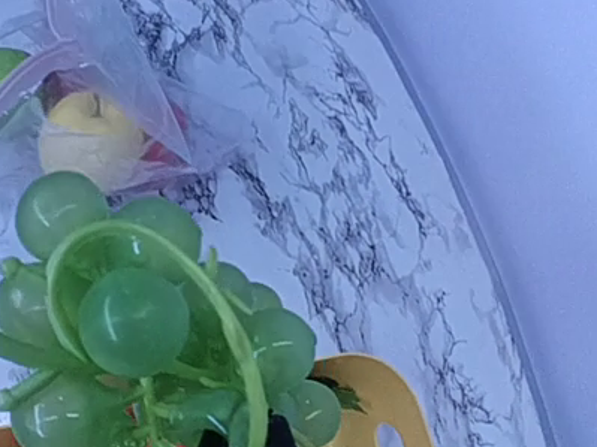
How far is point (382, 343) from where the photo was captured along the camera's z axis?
471 millimetres

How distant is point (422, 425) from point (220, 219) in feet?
0.811

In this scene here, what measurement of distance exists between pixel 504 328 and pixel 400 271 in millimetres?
145

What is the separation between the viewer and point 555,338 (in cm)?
50.6

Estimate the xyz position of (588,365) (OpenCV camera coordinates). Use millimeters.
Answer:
(305, 150, 470)

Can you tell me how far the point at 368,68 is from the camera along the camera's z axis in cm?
59.6

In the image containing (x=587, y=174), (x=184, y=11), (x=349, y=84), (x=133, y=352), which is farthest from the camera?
(x=349, y=84)

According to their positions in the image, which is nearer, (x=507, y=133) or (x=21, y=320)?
(x=21, y=320)

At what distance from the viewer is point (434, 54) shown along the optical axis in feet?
1.912

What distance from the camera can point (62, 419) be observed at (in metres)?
0.098

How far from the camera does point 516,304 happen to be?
1.795ft

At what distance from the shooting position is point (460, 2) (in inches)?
20.78

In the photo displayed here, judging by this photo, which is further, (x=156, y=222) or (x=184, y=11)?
(x=184, y=11)

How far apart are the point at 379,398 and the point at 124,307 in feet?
0.997

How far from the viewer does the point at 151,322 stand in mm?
88

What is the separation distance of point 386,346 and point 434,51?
1.132ft

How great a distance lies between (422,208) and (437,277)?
0.249 feet

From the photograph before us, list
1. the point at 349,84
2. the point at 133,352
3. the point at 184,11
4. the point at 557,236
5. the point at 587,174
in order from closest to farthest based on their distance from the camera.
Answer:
the point at 133,352, the point at 587,174, the point at 557,236, the point at 184,11, the point at 349,84

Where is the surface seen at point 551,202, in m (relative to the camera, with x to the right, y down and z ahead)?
(0.260, -0.017, 0.488)

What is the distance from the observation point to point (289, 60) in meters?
0.555

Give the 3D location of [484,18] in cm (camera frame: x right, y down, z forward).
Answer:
(20.7, -21.6, 50.7)

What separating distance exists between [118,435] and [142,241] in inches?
1.87
